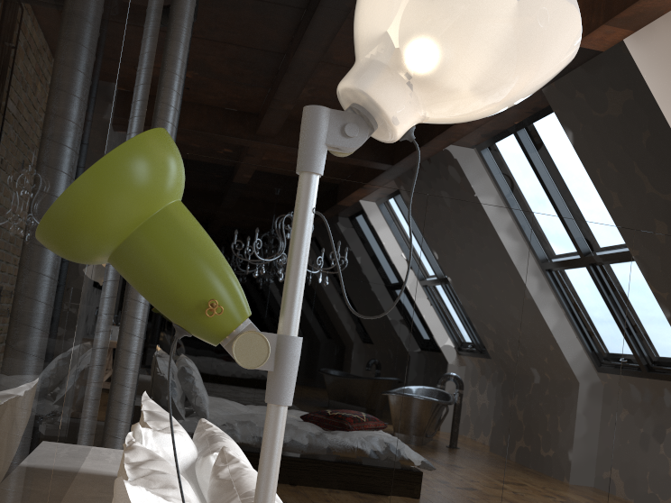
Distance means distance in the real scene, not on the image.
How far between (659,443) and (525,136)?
6.61 feet

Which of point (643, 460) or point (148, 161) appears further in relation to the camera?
point (643, 460)

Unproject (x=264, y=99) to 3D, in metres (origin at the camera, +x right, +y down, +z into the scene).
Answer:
(-0.40, -0.86, 4.55)

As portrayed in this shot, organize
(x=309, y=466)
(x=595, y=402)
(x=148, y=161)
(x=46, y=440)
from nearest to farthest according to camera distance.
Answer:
(x=148, y=161)
(x=46, y=440)
(x=309, y=466)
(x=595, y=402)

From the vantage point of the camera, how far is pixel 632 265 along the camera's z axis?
4943mm

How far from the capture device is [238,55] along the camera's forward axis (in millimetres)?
4540

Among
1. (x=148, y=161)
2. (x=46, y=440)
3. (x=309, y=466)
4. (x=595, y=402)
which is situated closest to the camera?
(x=148, y=161)

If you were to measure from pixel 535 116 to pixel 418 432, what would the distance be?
2007 millimetres

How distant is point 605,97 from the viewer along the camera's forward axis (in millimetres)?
4998

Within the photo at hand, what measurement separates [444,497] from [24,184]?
3921 mm

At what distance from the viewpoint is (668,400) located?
16.1ft

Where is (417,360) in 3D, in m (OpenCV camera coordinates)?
(0.47, 0.62, 4.61)

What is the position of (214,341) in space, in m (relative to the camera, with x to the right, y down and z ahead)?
(-0.13, 0.10, 0.84)

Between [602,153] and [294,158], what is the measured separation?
1908 millimetres

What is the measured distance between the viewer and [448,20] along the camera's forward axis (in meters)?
0.83

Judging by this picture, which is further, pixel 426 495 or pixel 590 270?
pixel 590 270

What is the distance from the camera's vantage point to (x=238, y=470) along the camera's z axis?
1.85m

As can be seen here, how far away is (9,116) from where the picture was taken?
3.13ft

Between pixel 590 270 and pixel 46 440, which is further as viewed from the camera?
pixel 590 270

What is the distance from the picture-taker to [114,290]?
3.21 meters

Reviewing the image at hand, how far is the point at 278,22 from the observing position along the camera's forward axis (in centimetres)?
460

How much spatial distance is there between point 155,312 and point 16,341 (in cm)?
314

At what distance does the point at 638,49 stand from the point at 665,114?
44cm
